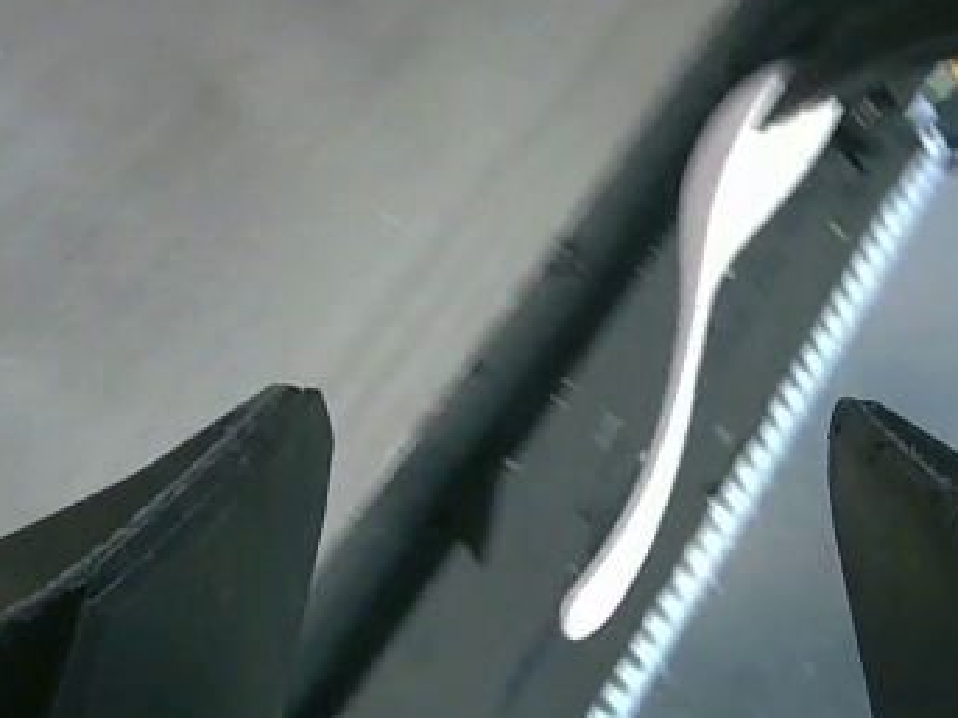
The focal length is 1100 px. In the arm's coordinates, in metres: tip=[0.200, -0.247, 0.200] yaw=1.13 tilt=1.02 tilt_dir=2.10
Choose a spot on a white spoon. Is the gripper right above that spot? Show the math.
White spoon: at (747, 163)
Spot straight below the gripper: (82, 283)
Offset right in the picture ~ 0.087 m
Offset up in the picture ~ 0.032 m
Picture right, in the arm's axes = (cos(yaw), sin(yaw)) = (cos(1.13), sin(1.13)) = (0.427, 0.904)
Picture up, in the arm's axes = (-sin(yaw), cos(yaw)) = (-0.904, 0.427)
Move = offset right * picture right + offset up * picture up = 0.087 * (0.427, 0.904) + 0.032 * (-0.904, 0.427) = (0.008, 0.092) m
Goal = tip + move = (0.200, -0.247) + (0.008, 0.092) = (0.208, -0.155) m
Length of the move = sqrt(0.008**2 + 0.092**2) = 0.092 m
Lined up (within 0.02 m)? 0.092 >= 0.02, so no
